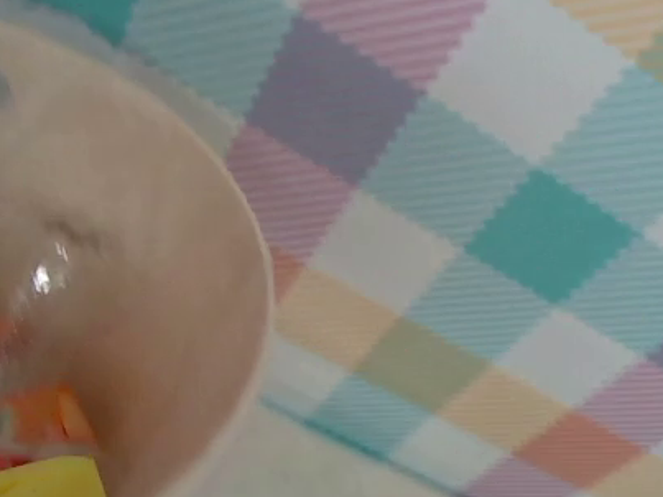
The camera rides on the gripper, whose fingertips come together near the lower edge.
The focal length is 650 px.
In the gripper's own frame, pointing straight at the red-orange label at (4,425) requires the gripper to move down.
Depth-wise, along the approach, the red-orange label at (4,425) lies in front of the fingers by 0.208 meters.
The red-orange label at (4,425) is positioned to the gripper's left.
